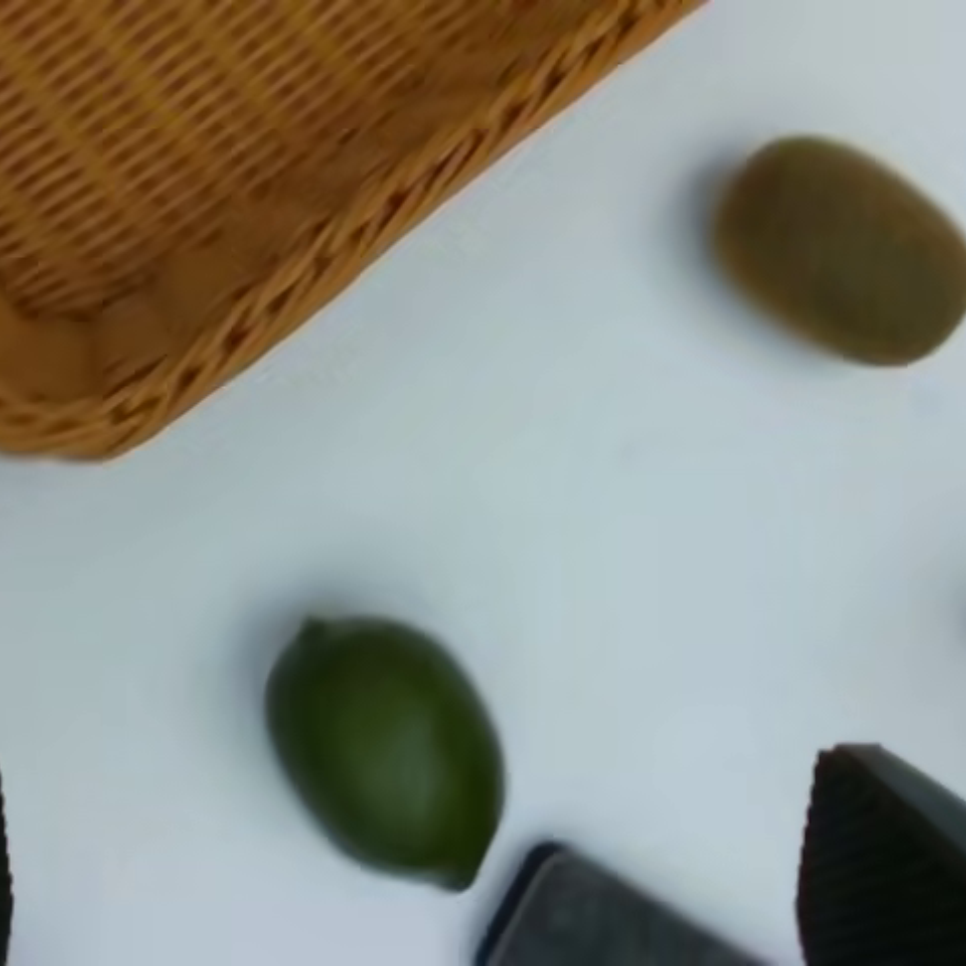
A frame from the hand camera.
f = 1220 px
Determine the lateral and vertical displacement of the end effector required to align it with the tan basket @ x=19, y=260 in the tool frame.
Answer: 94 mm left and 6 mm up, roughly.
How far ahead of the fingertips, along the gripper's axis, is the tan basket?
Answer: 217 mm more.
